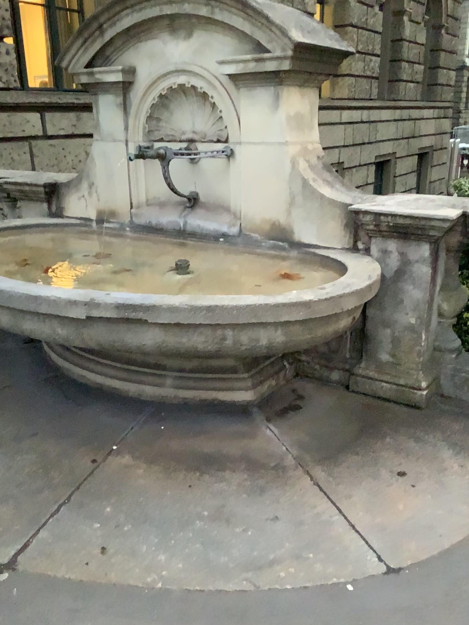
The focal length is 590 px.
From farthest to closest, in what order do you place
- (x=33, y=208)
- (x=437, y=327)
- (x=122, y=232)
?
(x=33, y=208) > (x=122, y=232) > (x=437, y=327)

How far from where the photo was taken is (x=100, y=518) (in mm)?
2312

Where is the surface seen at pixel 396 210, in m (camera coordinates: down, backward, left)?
(-0.51, -2.95, -0.81)

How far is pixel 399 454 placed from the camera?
2759 millimetres

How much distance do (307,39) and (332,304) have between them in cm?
152

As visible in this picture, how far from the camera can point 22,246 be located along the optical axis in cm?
460

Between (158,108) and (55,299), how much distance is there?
1815 millimetres

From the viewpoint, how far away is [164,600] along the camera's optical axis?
1922 mm

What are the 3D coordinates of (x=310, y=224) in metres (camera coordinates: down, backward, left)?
(-0.50, -3.34, -0.43)

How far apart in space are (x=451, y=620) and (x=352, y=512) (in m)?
0.57

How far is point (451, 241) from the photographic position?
3.12m

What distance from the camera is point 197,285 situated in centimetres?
311

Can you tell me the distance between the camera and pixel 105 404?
3208mm

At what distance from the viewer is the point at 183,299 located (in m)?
2.49

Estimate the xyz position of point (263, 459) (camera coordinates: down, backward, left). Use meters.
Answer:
(0.68, -2.72, -0.13)

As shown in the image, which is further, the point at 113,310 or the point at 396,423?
the point at 396,423

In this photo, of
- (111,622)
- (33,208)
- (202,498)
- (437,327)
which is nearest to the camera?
(111,622)

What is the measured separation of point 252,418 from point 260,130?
1624 millimetres

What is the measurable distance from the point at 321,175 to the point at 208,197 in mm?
811

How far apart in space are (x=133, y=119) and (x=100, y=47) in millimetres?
469

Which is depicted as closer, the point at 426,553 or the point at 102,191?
the point at 426,553

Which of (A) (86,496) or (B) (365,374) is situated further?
(B) (365,374)

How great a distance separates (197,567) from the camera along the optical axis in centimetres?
206
